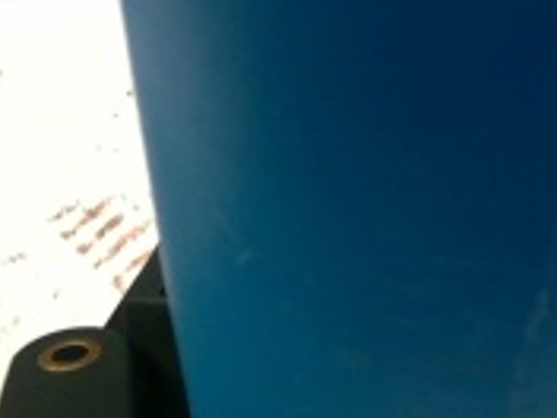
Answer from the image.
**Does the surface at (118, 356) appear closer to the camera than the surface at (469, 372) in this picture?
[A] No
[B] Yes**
A

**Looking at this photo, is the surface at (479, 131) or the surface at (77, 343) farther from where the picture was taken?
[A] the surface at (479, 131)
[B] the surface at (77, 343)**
B

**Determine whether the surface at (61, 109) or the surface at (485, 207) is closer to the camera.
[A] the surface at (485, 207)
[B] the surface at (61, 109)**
A

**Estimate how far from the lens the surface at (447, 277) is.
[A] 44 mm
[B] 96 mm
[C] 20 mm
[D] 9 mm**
A

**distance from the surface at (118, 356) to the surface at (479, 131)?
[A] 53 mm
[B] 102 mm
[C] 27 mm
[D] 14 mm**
A

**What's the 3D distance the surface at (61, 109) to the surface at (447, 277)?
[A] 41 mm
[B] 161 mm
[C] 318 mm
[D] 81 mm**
C

